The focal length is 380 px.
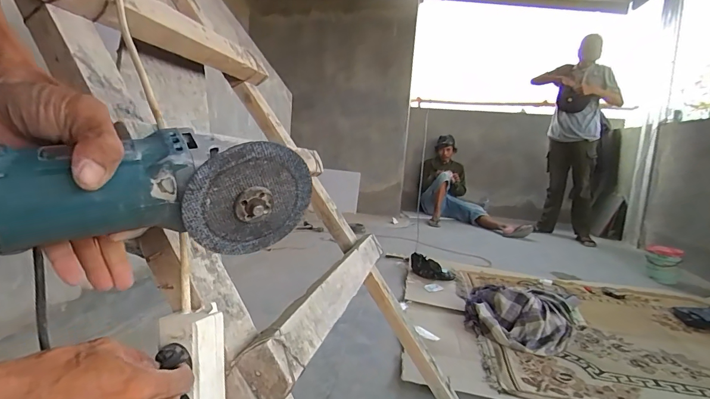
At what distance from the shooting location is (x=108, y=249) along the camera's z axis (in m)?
0.33

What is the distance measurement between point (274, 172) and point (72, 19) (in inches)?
16.98

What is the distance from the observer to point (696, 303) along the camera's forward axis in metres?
1.96

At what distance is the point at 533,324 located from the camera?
55.36 inches

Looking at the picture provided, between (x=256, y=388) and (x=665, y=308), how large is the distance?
2147 mm

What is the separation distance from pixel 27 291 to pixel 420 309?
1.33m

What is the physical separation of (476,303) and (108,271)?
1.42 meters

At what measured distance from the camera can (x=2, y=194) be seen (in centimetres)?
22.3

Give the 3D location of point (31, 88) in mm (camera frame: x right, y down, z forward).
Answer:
(-203, -70, 240)

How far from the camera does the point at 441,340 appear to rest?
54.68 inches

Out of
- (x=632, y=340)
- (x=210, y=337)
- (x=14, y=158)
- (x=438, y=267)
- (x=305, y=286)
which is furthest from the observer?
(x=305, y=286)

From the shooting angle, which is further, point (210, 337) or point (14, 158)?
point (210, 337)

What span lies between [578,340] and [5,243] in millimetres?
1682

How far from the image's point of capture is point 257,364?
15.88 inches

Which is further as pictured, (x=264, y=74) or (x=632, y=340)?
(x=632, y=340)

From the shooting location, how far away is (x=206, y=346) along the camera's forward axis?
37.9cm

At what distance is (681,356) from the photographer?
135.6 cm

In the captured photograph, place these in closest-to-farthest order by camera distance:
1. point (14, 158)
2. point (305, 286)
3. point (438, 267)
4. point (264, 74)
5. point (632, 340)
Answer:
1. point (14, 158)
2. point (264, 74)
3. point (632, 340)
4. point (438, 267)
5. point (305, 286)

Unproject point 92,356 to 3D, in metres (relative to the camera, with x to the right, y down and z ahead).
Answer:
(-0.192, 0.115, 0.279)

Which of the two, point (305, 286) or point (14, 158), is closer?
point (14, 158)

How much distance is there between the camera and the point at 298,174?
0.30 metres

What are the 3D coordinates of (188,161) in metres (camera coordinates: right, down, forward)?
(-0.116, -0.026, 0.265)

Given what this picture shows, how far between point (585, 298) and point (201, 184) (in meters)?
2.22
